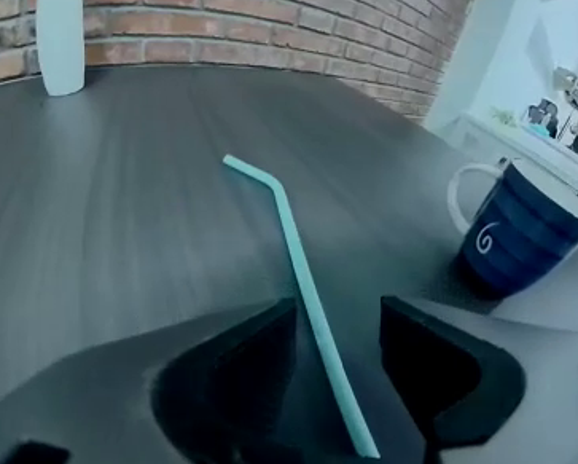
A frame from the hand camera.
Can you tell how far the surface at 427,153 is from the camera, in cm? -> 32.8 centimeters
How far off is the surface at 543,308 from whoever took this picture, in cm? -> 14.7 centimeters
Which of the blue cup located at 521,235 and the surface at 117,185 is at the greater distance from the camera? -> The surface at 117,185
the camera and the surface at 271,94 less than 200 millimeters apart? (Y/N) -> N
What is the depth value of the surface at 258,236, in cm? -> 17.5 centimeters
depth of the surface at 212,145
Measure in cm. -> 24.5 centimeters
